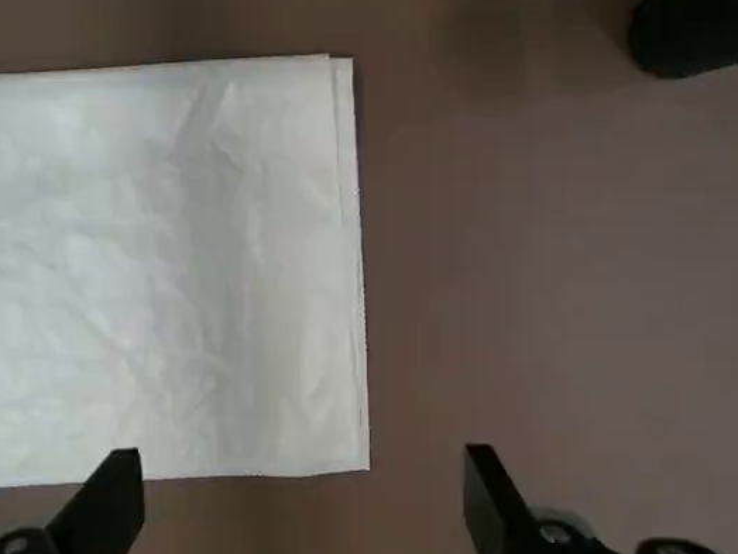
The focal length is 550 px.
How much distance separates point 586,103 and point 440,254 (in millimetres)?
192

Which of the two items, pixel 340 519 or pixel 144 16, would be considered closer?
pixel 144 16

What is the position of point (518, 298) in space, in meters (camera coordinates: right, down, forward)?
(0.141, 0.020, 0.529)

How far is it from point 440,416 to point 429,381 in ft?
0.124

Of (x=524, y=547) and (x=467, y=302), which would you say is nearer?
(x=524, y=547)

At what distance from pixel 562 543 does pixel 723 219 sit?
532 millimetres

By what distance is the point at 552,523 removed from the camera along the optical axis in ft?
0.354

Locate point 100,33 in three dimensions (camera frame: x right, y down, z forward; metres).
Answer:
(-0.247, -0.225, 0.479)

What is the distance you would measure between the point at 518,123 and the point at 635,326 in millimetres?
224

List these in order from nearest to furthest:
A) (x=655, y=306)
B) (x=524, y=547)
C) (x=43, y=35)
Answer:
(x=524, y=547) → (x=43, y=35) → (x=655, y=306)

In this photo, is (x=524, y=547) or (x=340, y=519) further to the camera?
(x=340, y=519)

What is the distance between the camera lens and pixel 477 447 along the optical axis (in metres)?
0.135

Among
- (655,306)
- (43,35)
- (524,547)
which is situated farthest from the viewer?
(655,306)

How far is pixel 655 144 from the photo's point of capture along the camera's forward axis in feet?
1.692

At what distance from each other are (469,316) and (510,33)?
265 mm

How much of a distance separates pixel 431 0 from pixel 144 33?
26.5 centimetres

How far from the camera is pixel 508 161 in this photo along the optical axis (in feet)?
1.682

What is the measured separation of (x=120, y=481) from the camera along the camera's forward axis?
0.125 metres

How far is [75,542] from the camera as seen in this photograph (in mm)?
104

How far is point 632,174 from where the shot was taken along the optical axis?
0.518m

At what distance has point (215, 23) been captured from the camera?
487 millimetres

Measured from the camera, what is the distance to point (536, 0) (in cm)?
49.3

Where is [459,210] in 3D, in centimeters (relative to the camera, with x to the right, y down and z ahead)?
(8.4, -6.2, 51.6)
